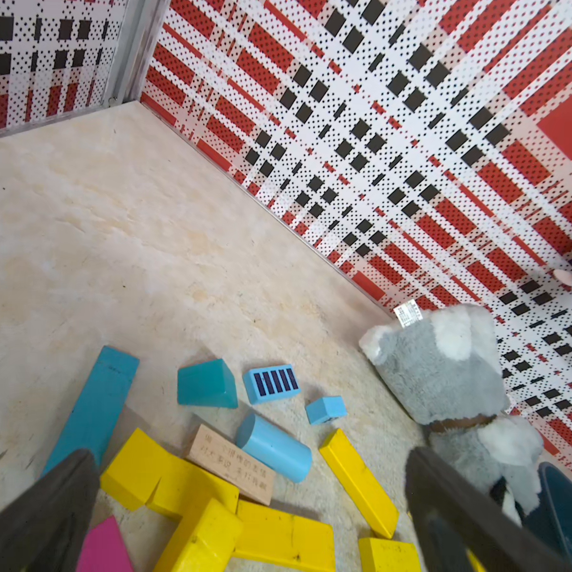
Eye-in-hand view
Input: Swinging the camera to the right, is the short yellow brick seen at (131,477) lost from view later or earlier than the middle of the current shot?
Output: Earlier
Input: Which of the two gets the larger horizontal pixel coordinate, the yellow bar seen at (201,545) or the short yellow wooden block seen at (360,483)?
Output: The short yellow wooden block
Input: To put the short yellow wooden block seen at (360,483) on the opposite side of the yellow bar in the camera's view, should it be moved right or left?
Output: Left
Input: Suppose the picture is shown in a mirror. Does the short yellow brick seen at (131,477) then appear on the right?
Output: Yes
